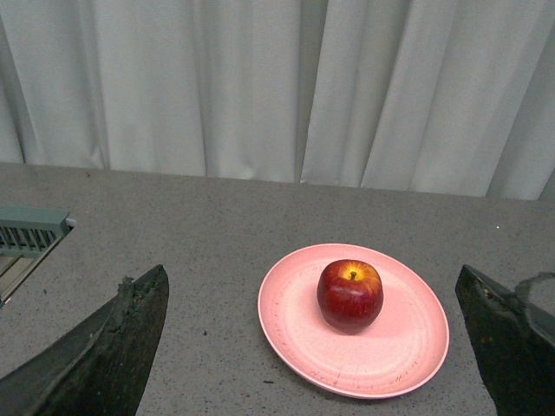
(1) A puck slides from the salmon-pink plate at (384,361) horizontally toward the left border of the image. Will it go over the image's central vertical line?
Solution: Yes
(2) What sign is the salmon-pink plate at (384,361)'s horizontal offset from centre if rightward counts as positive, negative or positive?
Solution: Positive
